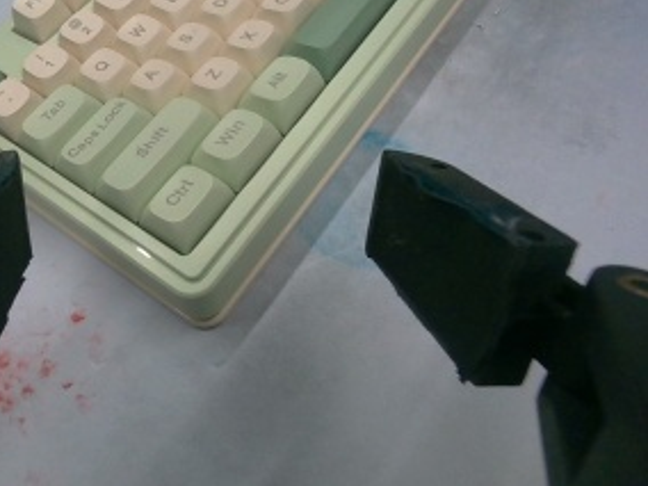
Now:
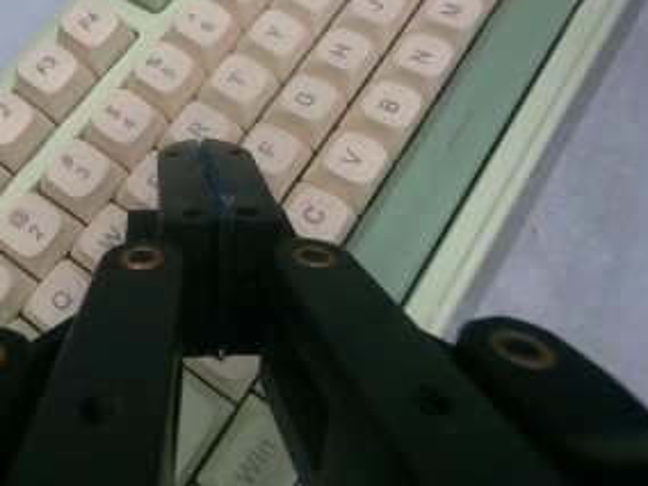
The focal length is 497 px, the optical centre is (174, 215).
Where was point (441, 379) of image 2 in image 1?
on the gripper
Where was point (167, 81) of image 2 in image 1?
out of view
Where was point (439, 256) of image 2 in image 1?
[381, 20]
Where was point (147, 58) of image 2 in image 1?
out of view
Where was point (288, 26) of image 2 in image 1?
out of view
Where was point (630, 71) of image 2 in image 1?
out of view
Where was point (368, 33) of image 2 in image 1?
out of view
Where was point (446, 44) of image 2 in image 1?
out of view
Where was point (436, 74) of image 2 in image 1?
out of view
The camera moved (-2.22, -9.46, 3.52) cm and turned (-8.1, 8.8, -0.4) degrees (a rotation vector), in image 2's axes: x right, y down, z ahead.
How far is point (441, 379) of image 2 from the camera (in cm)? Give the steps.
Same point in image 1: it moves with the camera, so can't triangulate
Depth ~ 5.5 cm
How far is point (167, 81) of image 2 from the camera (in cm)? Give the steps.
Same point in image 1: out of view, so can't triangulate
Depth ~ 13.6 cm
